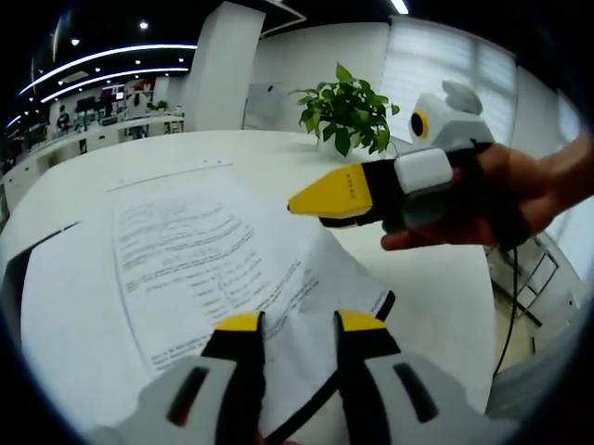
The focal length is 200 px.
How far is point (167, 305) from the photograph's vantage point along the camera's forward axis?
0.349 ft

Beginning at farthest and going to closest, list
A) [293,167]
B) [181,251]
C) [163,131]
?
[163,131], [293,167], [181,251]

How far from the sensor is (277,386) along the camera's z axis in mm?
80

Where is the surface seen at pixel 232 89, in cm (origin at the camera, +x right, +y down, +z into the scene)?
(-94.1, -187.6, 217.3)

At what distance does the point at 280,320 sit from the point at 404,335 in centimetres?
10.7

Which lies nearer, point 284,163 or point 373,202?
point 373,202

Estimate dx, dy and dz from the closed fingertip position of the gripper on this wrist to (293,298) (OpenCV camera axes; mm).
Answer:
(-8, -2, 22)

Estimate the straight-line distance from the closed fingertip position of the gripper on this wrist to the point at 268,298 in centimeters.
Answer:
3.3

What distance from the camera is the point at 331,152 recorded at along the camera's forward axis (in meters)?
0.696

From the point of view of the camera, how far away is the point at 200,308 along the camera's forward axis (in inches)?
4.48

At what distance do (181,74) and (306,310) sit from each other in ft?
25.805

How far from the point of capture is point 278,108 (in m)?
2.671

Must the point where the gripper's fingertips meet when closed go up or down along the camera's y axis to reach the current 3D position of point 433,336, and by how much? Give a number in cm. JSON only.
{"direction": "down", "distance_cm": 4.8}

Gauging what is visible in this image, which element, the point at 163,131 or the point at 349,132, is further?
the point at 163,131

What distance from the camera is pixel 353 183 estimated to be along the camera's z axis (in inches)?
4.15

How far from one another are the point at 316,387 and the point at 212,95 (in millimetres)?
2872

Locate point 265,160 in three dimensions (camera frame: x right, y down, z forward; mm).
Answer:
(-86, -159, 482)

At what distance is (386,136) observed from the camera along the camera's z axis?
652 mm

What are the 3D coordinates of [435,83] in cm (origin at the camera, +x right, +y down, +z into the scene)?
(148.7, -151.4, 132.1)

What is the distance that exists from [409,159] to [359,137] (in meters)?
0.701

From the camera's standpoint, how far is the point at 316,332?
11.5 centimetres

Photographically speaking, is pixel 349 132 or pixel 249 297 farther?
pixel 349 132

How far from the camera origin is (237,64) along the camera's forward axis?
1939 mm

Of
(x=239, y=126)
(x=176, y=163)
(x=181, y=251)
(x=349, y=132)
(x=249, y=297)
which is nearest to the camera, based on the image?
(x=249, y=297)

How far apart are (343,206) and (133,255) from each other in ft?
0.610

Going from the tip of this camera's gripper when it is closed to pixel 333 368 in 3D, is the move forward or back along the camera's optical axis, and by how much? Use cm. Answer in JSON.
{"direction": "back", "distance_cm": 2.2}

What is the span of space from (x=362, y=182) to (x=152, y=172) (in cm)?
40.1
